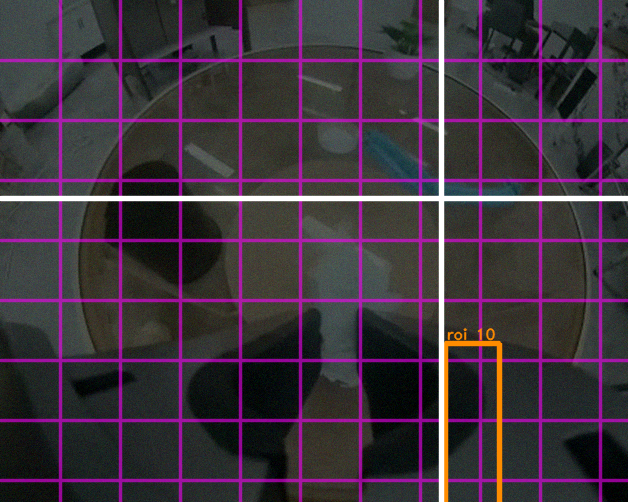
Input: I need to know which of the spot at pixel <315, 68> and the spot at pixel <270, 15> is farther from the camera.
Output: The spot at pixel <270, 15>
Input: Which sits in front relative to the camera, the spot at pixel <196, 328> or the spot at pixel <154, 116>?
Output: The spot at pixel <154, 116>
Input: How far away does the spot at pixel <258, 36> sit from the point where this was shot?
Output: 126.4 centimetres
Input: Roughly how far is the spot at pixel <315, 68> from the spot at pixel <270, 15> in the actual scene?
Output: 272.0 centimetres
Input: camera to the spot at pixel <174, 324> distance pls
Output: 53.8 centimetres
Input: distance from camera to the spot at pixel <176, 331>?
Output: 53.0 centimetres
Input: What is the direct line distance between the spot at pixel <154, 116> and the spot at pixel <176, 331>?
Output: 50.3 centimetres
